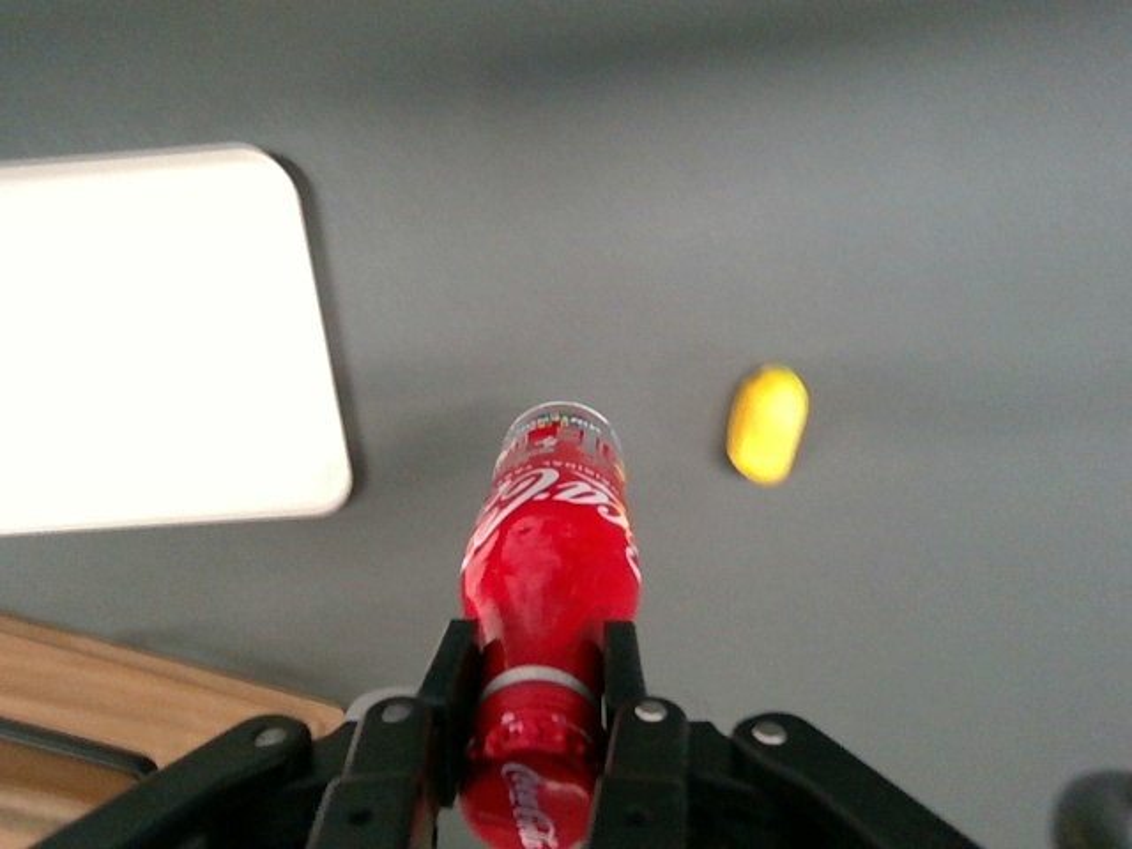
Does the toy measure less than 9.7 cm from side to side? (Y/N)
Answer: Y
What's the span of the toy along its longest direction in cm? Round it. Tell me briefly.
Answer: About 9 cm.
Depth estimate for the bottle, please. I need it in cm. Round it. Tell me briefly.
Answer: Around 16 cm.
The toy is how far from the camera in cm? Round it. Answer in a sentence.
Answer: That's 47 cm.
